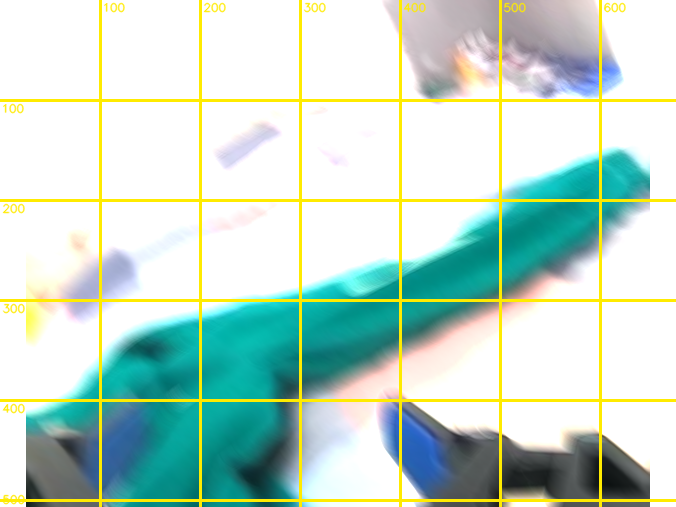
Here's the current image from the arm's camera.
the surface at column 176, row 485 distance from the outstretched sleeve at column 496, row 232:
37.8 centimeters
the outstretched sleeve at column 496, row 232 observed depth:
49.5 centimeters
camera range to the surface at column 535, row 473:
8.6 centimeters
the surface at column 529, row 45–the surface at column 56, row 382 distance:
152.2 centimeters
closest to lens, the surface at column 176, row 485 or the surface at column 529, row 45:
the surface at column 176, row 485
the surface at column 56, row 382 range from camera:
71.6 centimeters
